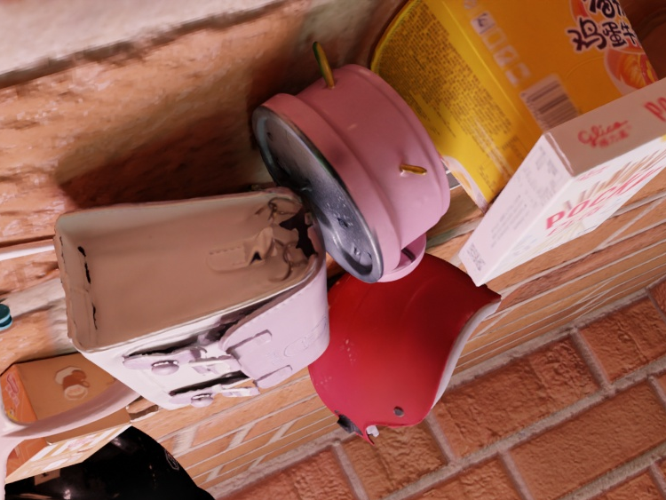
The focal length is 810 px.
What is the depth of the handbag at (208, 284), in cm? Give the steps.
Edges: (64, 296), (325, 296)
True size ≈ 16.4 cm
Size in the image = 325 − 64 = 261 px
Depth = focal length × true size / size in the image = 810 × 16.4 / 261 = 50.9 cm
